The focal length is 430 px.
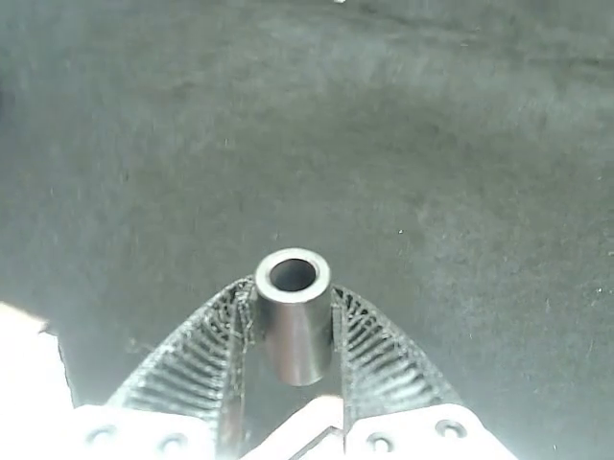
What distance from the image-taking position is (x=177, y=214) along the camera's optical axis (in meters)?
0.25

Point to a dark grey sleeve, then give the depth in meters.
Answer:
[293, 321], 0.115 meters

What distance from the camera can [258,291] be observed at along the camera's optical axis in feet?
0.38

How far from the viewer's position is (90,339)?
259 millimetres

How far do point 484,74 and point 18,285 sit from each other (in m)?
0.29

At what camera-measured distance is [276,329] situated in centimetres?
11.9

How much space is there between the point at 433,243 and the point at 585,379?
0.352 ft

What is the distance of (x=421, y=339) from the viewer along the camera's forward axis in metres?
0.24

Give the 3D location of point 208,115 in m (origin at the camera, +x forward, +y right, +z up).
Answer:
(0.249, -0.054, 0.062)

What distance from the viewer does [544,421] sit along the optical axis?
9.26 inches

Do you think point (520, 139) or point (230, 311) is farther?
point (520, 139)

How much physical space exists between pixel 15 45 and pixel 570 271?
1.114ft

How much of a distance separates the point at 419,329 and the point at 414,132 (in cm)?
10.8

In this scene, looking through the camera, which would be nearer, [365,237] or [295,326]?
[295,326]

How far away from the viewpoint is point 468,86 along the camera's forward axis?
0.766 feet

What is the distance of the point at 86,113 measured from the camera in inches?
10.07

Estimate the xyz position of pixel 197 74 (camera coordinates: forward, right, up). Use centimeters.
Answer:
(24.9, -6.0, 8.5)
